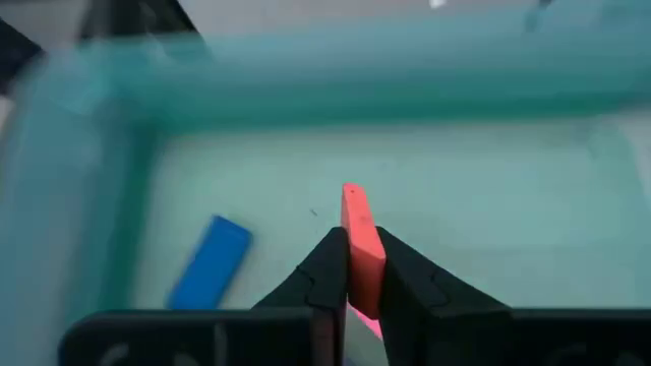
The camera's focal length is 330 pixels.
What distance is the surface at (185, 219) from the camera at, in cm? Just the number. 16.8
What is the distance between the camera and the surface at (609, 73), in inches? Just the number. 5.1
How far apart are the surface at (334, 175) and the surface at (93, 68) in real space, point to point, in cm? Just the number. 11.3
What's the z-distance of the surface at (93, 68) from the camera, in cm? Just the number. 13.3
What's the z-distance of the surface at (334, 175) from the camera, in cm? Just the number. 16.5
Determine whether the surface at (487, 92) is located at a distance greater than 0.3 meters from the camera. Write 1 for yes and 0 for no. 0
